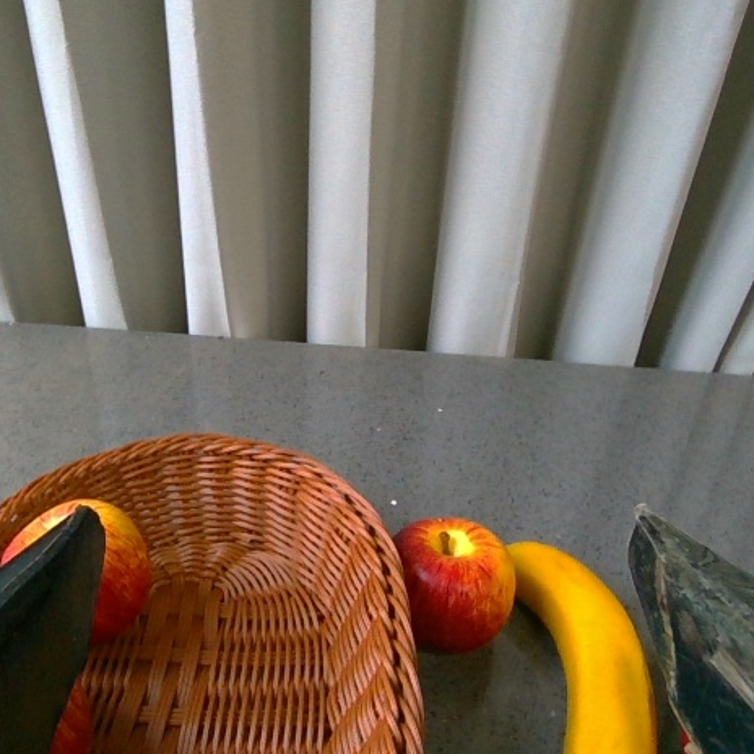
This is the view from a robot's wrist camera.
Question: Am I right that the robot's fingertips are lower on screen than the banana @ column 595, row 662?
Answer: no

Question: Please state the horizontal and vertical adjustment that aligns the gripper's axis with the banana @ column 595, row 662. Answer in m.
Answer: 0.139 right and 0.209 down

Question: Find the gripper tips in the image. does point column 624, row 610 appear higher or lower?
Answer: lower

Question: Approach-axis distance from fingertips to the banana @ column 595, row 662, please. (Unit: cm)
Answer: 13.5

